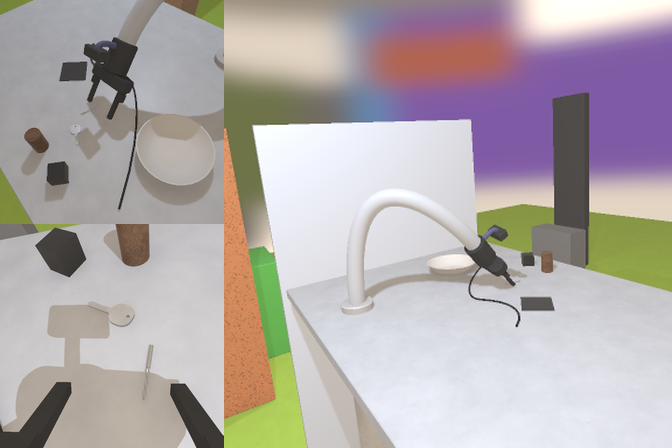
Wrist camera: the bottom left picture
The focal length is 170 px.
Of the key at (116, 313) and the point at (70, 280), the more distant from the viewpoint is the point at (70, 280).
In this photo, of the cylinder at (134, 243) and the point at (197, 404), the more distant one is the cylinder at (134, 243).
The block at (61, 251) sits 21.3 cm from the camera.
